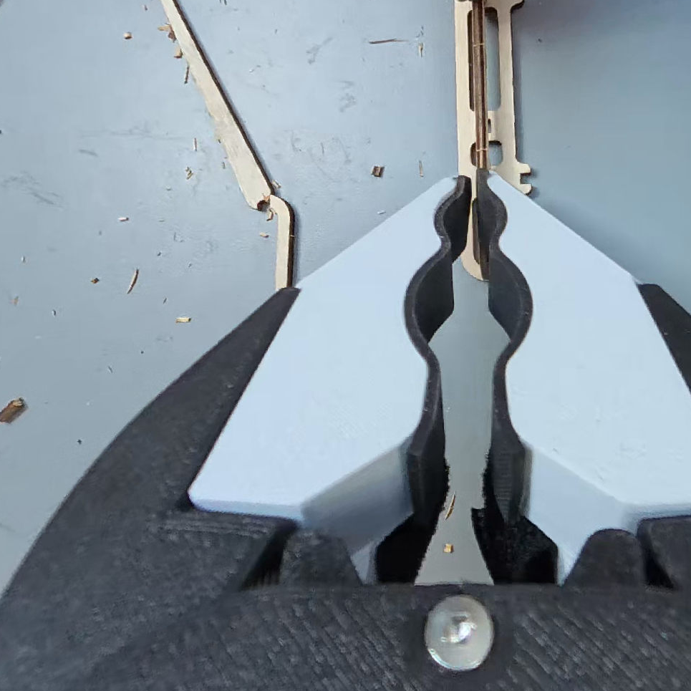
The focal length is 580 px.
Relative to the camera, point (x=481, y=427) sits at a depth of 16.2 centimetres.
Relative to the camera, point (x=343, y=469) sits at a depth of 7.4 centimetres.
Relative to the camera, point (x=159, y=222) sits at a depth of 20.0 centimetres.
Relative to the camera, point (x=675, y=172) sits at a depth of 13.5 centimetres.
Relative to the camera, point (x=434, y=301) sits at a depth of 10.4 centimetres.
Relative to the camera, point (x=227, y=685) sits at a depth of 5.7 centimetres.
